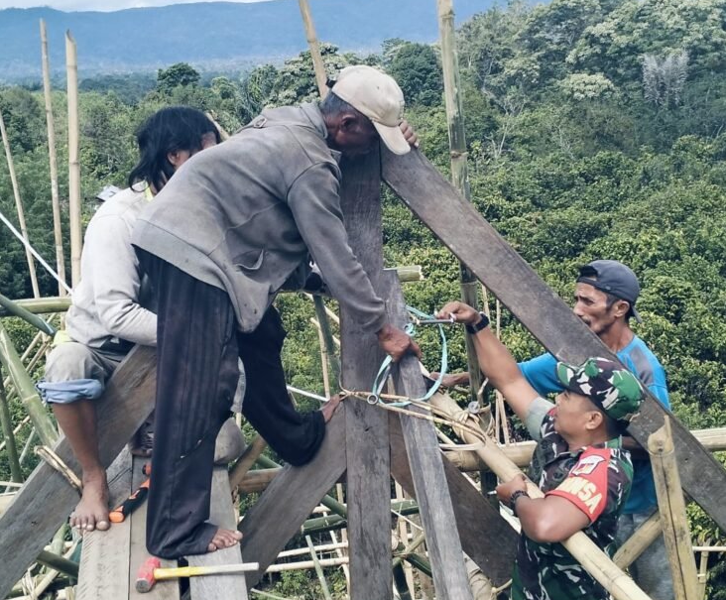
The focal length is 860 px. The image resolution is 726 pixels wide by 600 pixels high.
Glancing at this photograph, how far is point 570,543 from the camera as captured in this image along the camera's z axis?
1.87m

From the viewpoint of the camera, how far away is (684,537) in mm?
1592

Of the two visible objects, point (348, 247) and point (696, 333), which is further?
point (696, 333)

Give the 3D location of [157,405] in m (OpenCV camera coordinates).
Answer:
(-0.51, 0.26, 2.11)

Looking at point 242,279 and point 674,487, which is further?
point 242,279

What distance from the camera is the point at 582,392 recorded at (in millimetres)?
2020

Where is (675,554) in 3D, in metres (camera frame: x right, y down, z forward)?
(0.59, 0.48, 1.60)

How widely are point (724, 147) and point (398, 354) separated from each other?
66.4ft

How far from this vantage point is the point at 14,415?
992cm

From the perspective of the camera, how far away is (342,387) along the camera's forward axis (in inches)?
95.2

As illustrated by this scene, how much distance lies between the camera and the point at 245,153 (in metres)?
2.09

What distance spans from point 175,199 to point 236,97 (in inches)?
1065

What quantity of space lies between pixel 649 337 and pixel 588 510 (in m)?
11.2

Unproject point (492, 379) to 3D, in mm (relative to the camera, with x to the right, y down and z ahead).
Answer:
(381, 234, 2524)

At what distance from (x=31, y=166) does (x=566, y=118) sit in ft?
45.1

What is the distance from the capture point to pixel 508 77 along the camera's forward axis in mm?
27996

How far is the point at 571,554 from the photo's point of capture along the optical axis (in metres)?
1.93

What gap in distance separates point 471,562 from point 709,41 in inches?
1015

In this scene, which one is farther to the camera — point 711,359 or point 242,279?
point 711,359

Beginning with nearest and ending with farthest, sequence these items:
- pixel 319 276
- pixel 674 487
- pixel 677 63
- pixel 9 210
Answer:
pixel 674 487, pixel 319 276, pixel 9 210, pixel 677 63

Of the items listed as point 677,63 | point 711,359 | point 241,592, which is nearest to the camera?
point 241,592

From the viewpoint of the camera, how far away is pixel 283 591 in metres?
8.89

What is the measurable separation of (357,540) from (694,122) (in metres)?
22.3
